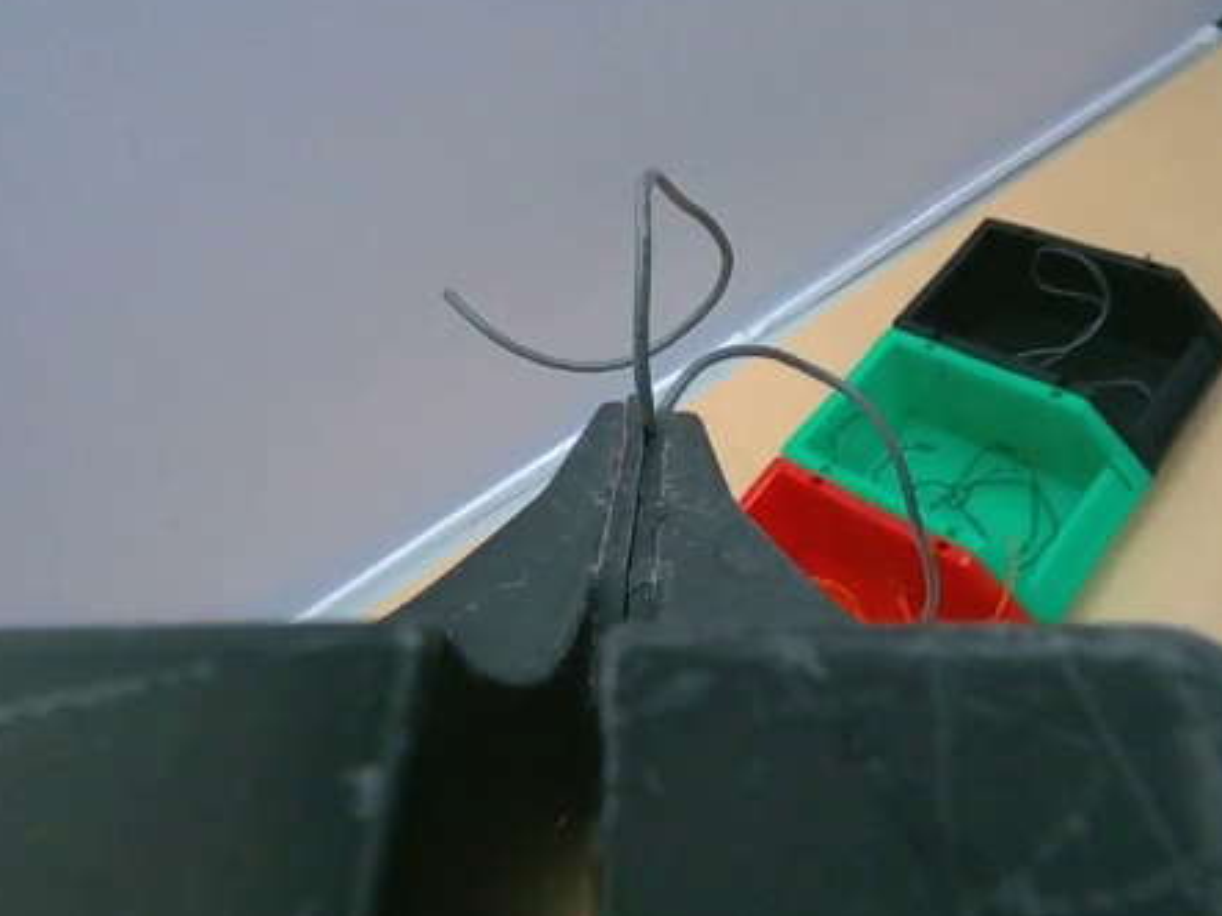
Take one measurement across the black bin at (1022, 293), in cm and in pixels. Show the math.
Real size ≈ 18.0 cm
Edges: (959, 254), (1204, 393)
Size in the image = √((1204 - 959)² + (393 - 254)²) = 282 px
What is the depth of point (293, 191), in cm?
63.8
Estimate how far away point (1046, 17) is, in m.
0.869
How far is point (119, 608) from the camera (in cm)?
72.2
